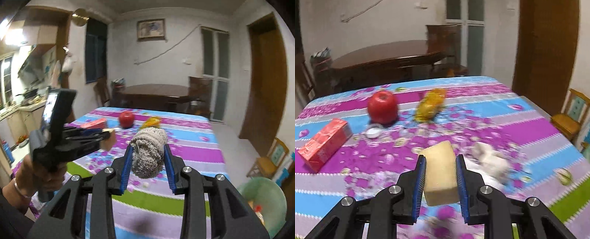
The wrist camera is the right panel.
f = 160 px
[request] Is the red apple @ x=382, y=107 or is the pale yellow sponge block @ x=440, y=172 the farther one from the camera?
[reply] The red apple.
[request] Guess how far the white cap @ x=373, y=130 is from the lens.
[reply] 32.8 centimeters.
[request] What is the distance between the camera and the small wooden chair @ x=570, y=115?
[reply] 111.5 centimeters.
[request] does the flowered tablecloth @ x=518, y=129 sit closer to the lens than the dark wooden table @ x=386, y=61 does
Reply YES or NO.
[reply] YES.
